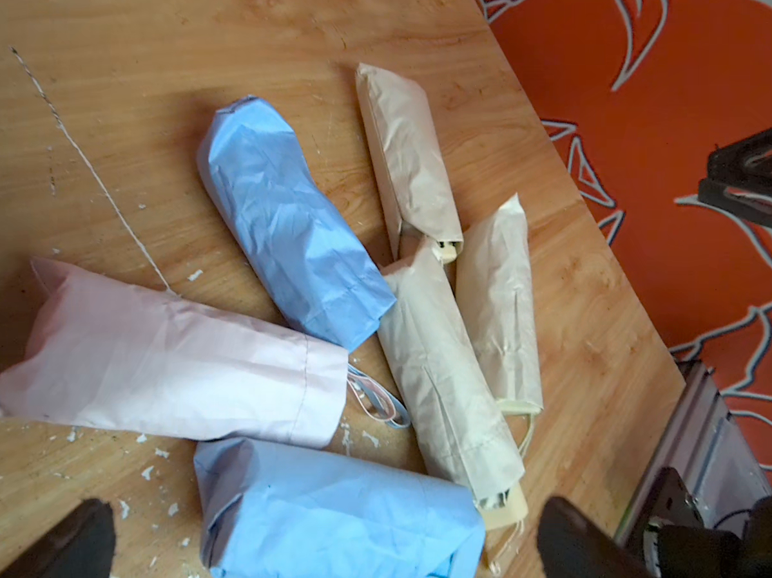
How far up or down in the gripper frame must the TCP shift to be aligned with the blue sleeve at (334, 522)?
Nudge it 11.4 centimetres down.
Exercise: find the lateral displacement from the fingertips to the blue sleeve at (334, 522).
Roughly 0.5 centimetres to the right for the blue sleeve at (334, 522).
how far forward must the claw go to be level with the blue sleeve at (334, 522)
7.9 centimetres more.
